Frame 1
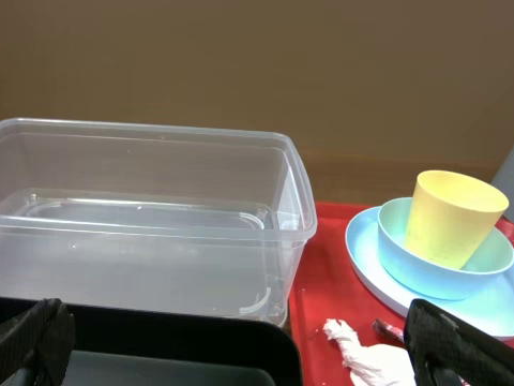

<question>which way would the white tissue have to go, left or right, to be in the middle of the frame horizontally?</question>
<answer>left</answer>
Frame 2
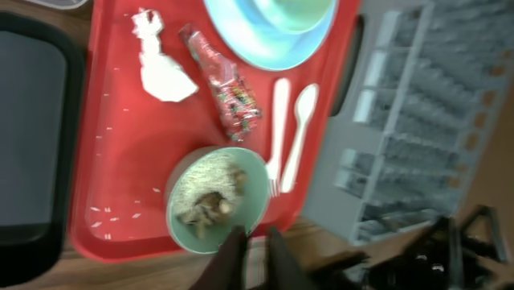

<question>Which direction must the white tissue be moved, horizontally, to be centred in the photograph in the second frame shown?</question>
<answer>right</answer>
